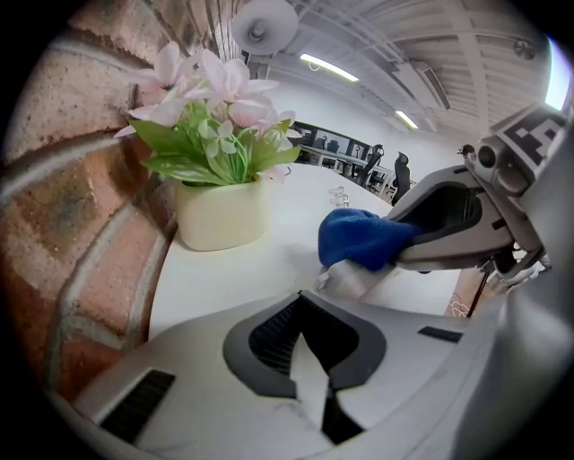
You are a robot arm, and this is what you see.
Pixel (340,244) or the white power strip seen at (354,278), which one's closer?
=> white power strip seen at (354,278)
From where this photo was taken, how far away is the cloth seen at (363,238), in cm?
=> 10.5
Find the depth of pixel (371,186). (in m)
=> 3.085
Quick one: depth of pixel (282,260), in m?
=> 0.161
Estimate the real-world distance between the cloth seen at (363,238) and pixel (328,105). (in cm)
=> 439.1
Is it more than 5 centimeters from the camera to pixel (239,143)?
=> yes
